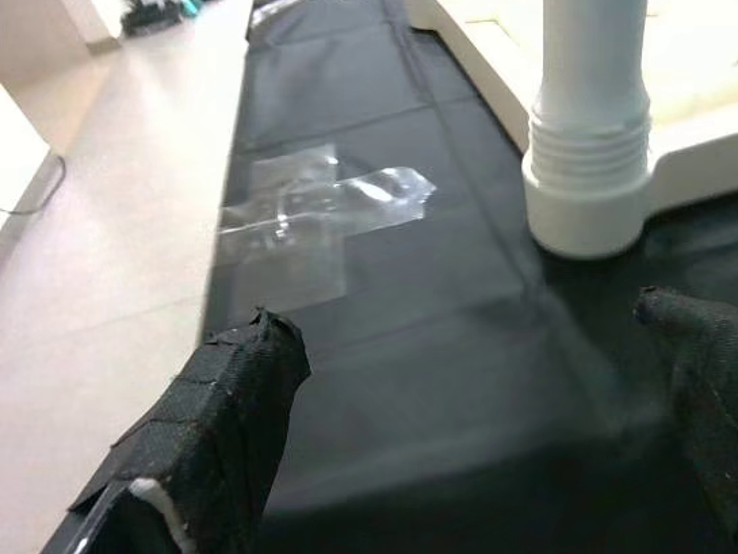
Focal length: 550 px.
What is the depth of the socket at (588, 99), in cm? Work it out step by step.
Real size: about 4.3 cm
Edges: (535, 99), (648, 99)
Size in the image = 648 - 535 = 113 px
Distance = focal length * real size / size in the image = 550 * 4.3 / 113 = 20.9 cm
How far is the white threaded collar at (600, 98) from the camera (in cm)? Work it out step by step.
Real size: about 4.4 cm
Edges: (535, 98), (649, 99)
Size in the image = sqrt((649 - 535)^2 + (99 - 98)^2) = 114 px
Distance = focal length * real size / size in the image = 550 * 4.4 / 114 = 21.2 cm
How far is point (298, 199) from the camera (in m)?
0.325
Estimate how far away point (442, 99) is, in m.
0.390
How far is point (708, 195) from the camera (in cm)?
25.2
